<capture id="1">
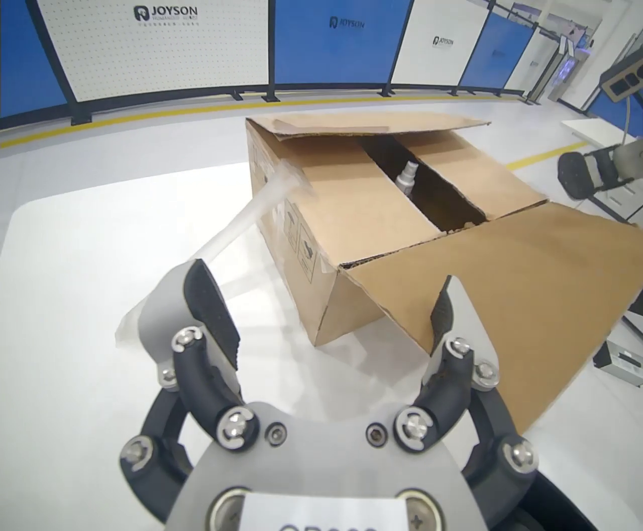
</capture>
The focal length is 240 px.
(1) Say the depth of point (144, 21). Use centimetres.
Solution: 140.0 centimetres
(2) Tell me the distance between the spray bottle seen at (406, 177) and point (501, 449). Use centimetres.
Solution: 31.0 centimetres
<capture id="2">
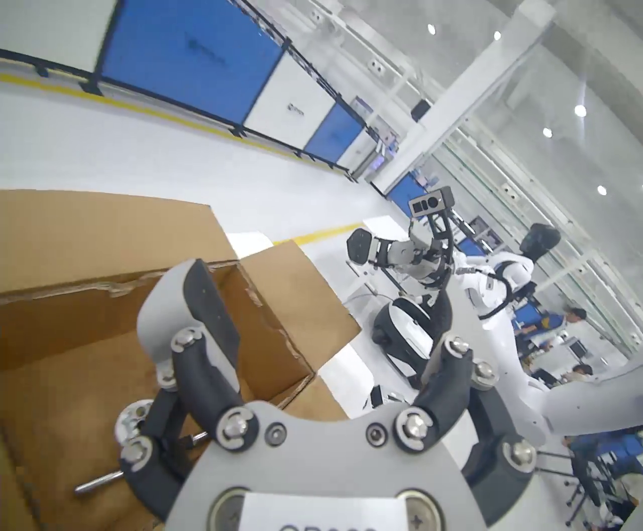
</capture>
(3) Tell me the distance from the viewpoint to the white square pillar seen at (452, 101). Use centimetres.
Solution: 557.5 centimetres
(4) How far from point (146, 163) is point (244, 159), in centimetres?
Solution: 116.1 centimetres
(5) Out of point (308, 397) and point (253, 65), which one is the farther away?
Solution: Point (253, 65)
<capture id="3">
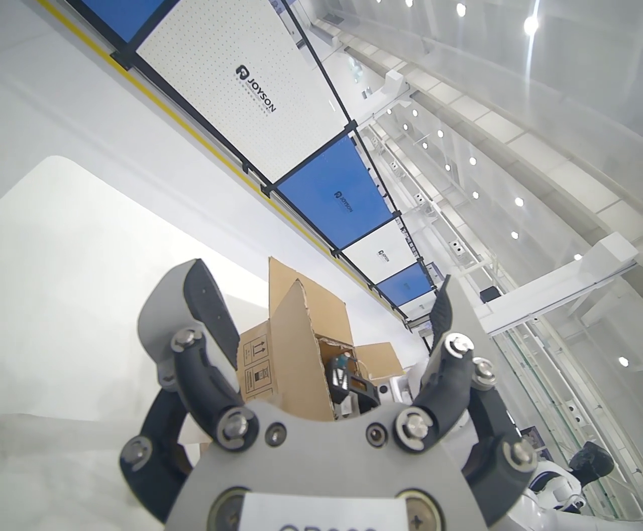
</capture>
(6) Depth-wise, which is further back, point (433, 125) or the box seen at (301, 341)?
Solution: Point (433, 125)
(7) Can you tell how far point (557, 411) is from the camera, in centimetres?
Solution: 633.9 centimetres
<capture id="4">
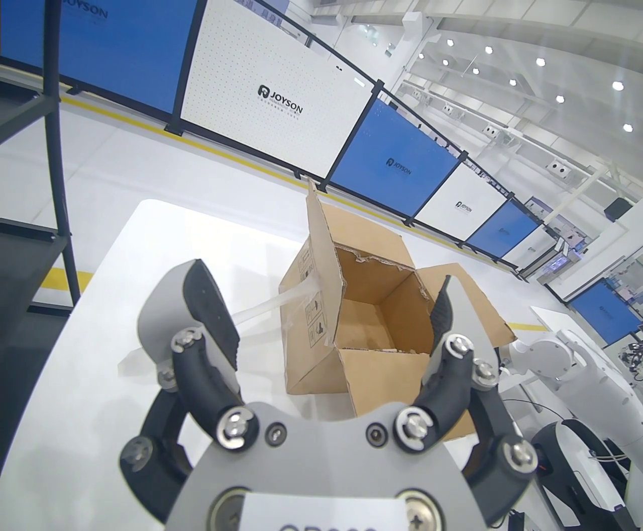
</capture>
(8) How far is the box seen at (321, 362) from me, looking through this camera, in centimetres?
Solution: 32.8 centimetres
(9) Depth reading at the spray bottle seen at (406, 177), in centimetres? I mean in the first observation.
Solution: 31.6 centimetres
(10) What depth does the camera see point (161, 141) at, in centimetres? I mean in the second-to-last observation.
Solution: 157.2 centimetres
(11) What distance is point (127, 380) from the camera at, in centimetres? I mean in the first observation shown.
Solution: 24.3 centimetres
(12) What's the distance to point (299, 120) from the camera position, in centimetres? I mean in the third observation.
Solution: 215.8 centimetres
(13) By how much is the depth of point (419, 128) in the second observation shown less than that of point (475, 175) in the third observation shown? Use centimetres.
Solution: 145.6 centimetres
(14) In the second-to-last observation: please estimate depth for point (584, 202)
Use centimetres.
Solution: 548.6 centimetres
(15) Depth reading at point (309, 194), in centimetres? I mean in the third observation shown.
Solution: 278.8 centimetres
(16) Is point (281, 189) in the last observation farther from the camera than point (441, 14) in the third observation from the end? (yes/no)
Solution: No
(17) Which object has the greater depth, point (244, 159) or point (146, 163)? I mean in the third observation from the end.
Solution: Point (244, 159)
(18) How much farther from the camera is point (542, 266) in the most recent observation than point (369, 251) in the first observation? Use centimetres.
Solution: 461.2 centimetres
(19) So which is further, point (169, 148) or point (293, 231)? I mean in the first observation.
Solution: Point (169, 148)
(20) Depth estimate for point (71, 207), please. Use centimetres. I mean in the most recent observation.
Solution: 109.6 centimetres
